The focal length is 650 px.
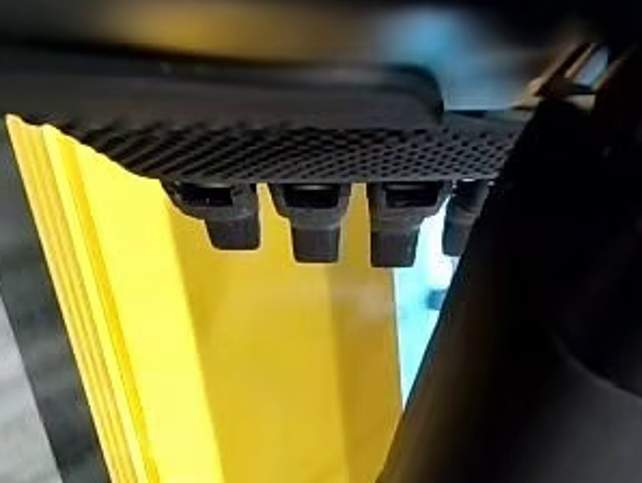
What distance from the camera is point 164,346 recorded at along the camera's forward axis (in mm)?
639

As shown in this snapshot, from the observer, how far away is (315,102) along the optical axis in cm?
6.8

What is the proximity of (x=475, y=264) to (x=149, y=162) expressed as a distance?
5.1 centimetres

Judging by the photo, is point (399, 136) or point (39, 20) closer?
point (39, 20)

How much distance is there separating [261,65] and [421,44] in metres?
0.015

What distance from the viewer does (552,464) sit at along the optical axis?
2.62 inches

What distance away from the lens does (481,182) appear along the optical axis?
0.398 feet

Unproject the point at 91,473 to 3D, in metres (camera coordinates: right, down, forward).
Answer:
(-0.293, 0.296, 0.817)

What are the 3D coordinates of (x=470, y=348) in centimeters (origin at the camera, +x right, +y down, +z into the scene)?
(1.7, 1.3, 7.4)

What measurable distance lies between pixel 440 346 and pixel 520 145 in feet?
0.087

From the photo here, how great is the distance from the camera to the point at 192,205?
5.51 inches

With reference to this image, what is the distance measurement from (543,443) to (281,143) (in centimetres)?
5.1

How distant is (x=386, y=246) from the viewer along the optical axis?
0.164 meters

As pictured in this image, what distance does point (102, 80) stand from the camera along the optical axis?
6.7cm

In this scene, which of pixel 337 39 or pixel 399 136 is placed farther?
pixel 399 136

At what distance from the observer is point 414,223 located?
0.145 m

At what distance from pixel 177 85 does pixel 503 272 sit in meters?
0.039

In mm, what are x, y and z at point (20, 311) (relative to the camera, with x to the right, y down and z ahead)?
(-336, 82, 744)

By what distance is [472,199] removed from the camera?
13.1 cm
